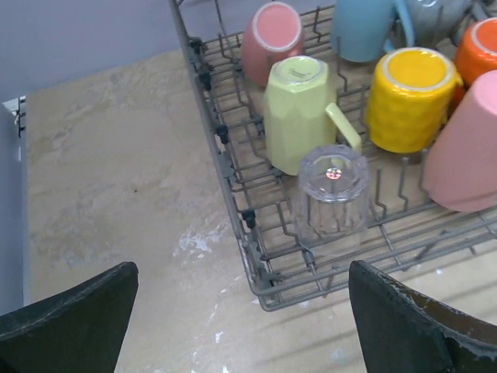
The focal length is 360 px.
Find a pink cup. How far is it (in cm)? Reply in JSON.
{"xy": [479, 151], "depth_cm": 32.3}
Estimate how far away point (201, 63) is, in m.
0.467
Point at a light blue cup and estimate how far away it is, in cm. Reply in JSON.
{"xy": [366, 8], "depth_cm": 42.7}
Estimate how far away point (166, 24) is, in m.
0.552
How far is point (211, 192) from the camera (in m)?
0.479
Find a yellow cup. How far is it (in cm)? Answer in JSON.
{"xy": [415, 82], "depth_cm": 36.4}
